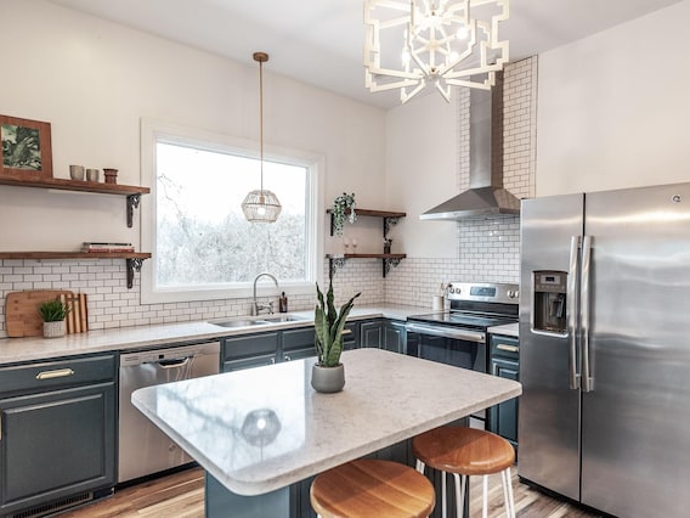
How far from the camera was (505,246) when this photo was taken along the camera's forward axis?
4.01 meters

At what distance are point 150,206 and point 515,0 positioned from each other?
2.94m

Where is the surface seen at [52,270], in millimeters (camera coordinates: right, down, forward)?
(-1945, 77, 3053)

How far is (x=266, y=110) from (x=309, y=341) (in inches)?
83.4

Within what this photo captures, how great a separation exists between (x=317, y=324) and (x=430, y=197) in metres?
3.29

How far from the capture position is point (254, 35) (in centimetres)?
348

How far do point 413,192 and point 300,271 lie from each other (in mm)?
1498

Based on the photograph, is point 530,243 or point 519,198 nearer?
point 530,243

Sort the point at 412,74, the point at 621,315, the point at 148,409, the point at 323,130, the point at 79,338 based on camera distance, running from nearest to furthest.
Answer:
the point at 148,409 < the point at 412,74 < the point at 621,315 < the point at 79,338 < the point at 323,130

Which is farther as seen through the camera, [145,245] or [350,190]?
[350,190]

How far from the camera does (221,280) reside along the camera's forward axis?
395 cm

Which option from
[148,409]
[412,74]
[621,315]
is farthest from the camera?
[621,315]

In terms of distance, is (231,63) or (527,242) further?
(231,63)

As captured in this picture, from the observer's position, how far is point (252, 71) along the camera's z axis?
4.03 meters

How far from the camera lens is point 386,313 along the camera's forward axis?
13.9 ft

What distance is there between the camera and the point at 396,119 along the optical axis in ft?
16.6

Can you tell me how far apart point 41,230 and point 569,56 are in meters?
4.06

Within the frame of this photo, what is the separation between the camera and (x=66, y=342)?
2.75m

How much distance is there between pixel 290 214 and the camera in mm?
4433

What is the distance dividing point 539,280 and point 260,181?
8.45 feet

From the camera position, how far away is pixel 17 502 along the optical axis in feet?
7.98

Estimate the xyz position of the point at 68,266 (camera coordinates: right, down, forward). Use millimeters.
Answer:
(-1878, 53, 3114)

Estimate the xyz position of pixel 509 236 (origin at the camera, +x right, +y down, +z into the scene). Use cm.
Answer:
(146, -20, 398)
